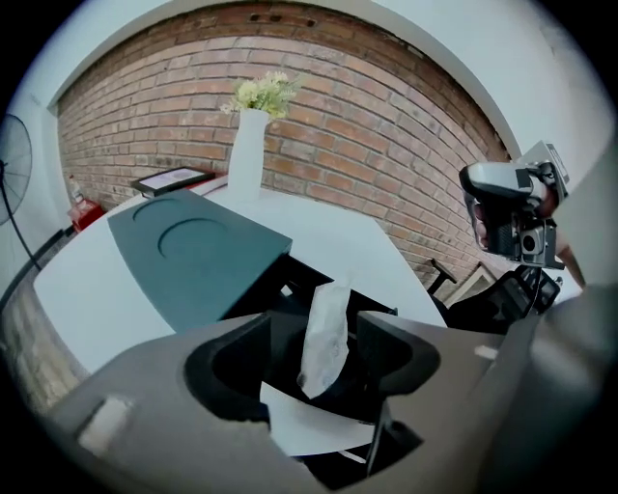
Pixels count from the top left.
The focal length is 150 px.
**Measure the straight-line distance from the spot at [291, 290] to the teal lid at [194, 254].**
My estimate is 13.3 cm.

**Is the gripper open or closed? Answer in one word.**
Open

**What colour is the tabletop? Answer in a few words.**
White

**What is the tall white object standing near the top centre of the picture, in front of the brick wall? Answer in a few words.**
A vase with flowers

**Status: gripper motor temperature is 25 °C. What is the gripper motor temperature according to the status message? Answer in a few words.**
25 °C

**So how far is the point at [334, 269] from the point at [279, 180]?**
approx 40.4 cm

